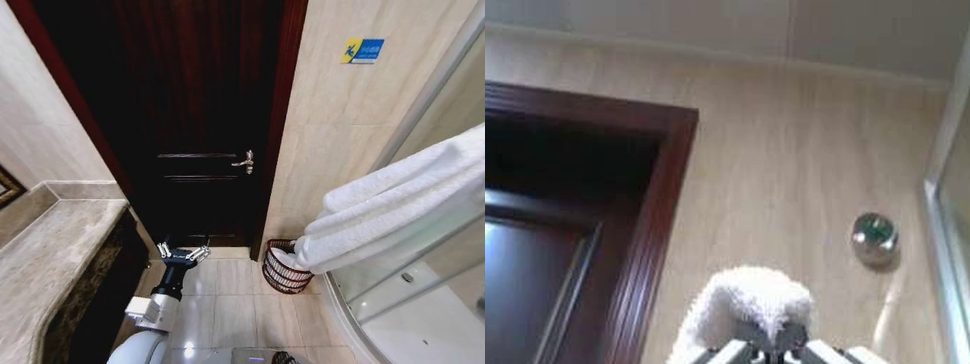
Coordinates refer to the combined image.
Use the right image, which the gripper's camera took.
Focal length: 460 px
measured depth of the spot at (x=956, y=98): 89 cm
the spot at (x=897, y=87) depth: 125 cm
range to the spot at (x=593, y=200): 112 cm
